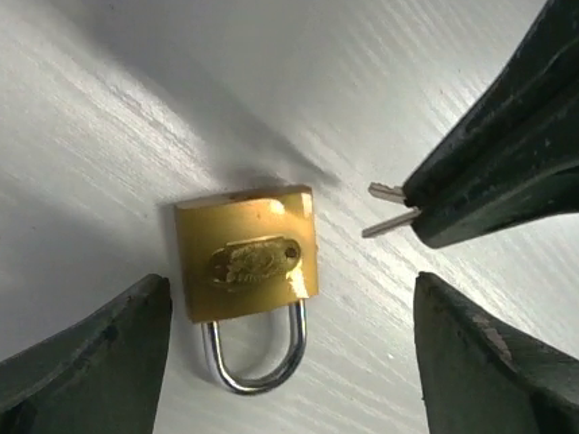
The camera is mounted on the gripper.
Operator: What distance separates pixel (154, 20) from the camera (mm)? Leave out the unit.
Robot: 139
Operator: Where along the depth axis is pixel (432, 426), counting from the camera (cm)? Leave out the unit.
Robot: 12.6
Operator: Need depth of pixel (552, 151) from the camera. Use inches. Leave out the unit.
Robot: 3.7
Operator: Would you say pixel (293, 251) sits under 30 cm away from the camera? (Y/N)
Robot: Y
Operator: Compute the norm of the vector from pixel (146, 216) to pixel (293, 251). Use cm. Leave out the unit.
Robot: 4.0
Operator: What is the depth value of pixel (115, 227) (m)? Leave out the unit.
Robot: 0.144
